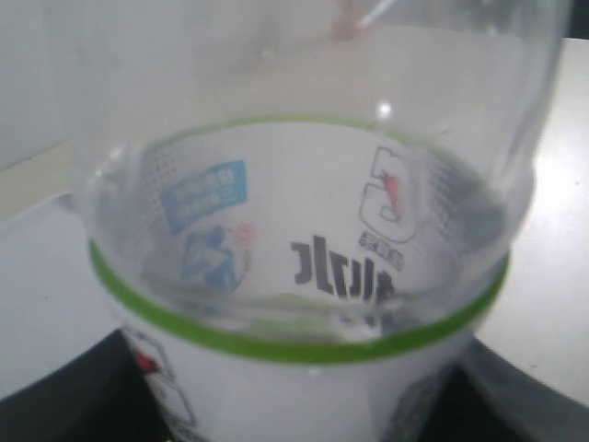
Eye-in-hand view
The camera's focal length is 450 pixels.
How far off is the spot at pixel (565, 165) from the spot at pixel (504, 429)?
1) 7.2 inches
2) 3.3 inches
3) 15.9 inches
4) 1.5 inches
3
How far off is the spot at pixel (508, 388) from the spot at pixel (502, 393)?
0.1 inches
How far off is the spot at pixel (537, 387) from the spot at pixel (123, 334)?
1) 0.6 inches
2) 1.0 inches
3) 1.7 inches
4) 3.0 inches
4
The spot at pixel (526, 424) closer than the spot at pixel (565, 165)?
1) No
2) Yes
2
